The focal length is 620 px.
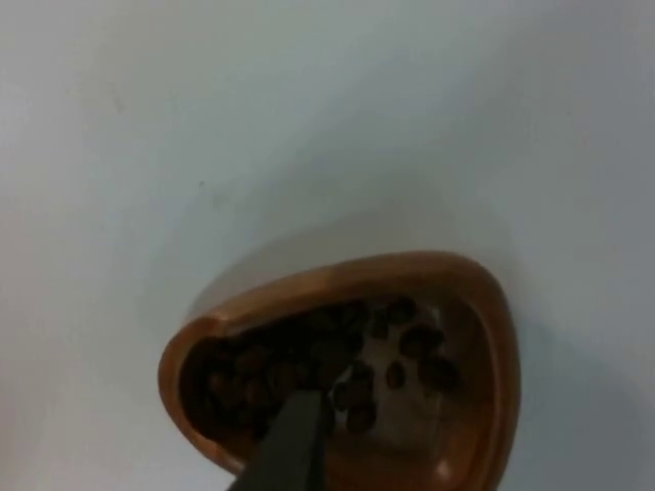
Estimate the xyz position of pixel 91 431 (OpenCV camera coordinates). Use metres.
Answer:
(-0.069, 0.049, 0.185)

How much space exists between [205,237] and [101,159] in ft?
0.12

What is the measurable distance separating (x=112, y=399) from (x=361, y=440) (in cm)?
7.4

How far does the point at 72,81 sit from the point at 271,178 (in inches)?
2.44

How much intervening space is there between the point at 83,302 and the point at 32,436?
4.3 centimetres

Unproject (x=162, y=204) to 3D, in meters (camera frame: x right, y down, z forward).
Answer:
(-0.047, -0.017, 0.180)

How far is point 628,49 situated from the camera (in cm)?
17.5

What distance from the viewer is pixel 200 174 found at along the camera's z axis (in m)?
0.18

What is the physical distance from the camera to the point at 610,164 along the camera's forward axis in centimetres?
17.8

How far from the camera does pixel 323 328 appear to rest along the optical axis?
0.17 metres

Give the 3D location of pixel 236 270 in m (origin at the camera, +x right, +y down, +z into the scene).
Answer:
(-0.026, 0.002, 0.181)

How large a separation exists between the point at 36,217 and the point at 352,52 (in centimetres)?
10.2

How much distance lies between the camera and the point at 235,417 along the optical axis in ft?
0.55

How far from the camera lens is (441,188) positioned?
17.9cm

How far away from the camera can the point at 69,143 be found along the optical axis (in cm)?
17.9

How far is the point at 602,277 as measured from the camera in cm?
18.0

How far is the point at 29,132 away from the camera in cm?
17.8

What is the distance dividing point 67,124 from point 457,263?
0.379ft
